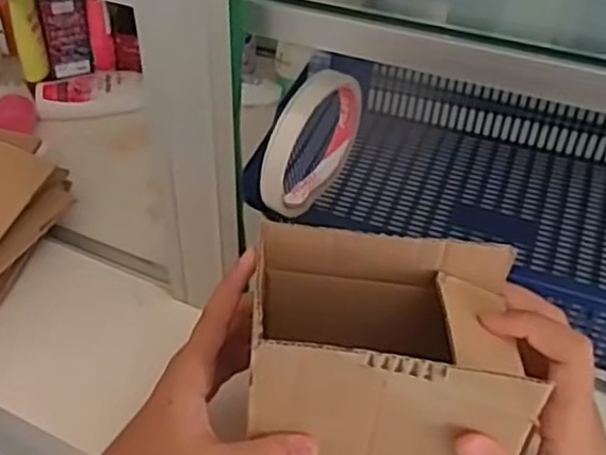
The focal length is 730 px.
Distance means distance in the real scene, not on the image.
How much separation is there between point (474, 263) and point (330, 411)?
4.16 inches

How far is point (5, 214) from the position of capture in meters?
0.510

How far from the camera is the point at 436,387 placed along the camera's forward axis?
34.5cm

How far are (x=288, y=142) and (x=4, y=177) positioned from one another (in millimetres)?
248

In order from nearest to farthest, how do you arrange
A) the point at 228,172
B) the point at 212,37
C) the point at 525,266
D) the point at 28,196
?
the point at 212,37 → the point at 228,172 → the point at 28,196 → the point at 525,266

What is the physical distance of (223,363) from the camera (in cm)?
41.1

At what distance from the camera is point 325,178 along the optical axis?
18.38 inches

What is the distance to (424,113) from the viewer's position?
0.714 metres

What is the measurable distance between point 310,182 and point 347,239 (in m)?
0.078

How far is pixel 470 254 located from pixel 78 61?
491 mm

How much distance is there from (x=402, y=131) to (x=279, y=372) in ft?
1.333

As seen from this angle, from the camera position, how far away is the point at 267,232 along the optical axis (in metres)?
0.399

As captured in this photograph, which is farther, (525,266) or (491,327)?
(525,266)

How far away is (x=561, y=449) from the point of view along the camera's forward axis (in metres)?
0.384

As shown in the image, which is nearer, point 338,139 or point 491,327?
point 491,327

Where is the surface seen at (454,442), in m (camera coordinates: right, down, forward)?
(0.069, 0.100, 0.366)

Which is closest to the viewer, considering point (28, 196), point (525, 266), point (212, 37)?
point (212, 37)

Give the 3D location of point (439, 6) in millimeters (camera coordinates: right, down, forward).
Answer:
(111, -186, 627)

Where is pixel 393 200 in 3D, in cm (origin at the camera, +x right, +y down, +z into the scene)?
(7.3, -2.4, 63.8)

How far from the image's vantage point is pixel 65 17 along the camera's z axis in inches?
26.81

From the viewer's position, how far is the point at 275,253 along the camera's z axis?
15.88 inches
